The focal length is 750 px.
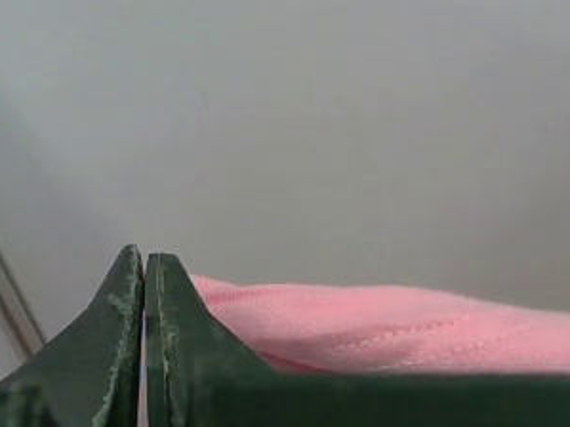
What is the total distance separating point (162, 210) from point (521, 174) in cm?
34.0

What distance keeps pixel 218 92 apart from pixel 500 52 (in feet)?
0.802

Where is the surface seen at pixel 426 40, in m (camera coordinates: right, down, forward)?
(0.118, -0.148, 0.659)

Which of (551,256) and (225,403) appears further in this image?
(551,256)

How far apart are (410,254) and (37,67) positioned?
408 millimetres

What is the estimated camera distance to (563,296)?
2.696 ft

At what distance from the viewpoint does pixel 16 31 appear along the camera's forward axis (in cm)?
62.0

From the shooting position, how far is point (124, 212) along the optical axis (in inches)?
28.72

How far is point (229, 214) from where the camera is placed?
2.428 ft

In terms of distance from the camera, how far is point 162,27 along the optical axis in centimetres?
63.1

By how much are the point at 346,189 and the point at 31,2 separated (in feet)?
1.109

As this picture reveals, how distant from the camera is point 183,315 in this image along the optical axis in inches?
4.18

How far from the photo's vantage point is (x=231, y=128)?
2.259 ft

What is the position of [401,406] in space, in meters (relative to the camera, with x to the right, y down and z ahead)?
(0.005, 0.009, 0.036)

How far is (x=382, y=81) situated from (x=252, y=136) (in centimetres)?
12.5

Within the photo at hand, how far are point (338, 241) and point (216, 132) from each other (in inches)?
6.74

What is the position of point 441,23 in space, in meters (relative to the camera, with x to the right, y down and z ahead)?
(0.130, -0.161, 0.652)

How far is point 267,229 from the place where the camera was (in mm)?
753

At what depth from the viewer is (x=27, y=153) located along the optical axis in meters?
0.685
